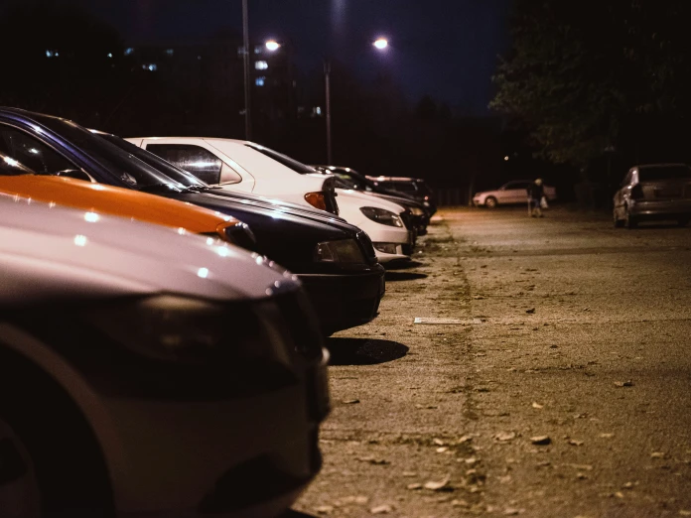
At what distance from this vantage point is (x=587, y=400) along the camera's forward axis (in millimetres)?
6265

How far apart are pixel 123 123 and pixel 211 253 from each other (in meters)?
34.3

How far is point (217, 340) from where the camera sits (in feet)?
10.3

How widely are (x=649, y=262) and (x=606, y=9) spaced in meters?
15.9

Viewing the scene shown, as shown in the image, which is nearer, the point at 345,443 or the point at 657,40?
the point at 345,443

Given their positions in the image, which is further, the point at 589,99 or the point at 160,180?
the point at 589,99

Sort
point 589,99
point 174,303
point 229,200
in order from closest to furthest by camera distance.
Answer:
point 174,303 → point 229,200 → point 589,99

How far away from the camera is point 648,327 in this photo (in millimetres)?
9251

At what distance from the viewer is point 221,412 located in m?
3.07

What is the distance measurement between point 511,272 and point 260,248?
9.13 metres

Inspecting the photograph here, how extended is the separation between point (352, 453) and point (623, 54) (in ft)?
94.6

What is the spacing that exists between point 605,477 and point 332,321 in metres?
2.90

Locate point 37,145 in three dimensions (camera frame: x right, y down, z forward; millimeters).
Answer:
(-2372, -875, 7898)

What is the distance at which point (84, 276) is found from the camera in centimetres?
314

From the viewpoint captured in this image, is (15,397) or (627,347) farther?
(627,347)

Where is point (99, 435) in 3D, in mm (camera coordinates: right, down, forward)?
(-732, 525, 3053)

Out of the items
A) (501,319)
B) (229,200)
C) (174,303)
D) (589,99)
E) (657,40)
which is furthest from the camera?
(589,99)

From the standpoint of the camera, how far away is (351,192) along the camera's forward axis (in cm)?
1560

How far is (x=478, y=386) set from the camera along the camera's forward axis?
6721 millimetres

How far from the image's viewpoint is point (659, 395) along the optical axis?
6.37m

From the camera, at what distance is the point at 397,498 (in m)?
4.35

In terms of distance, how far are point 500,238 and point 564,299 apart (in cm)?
1467

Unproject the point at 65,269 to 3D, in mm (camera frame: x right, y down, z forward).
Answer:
(-866, 32, 3168)
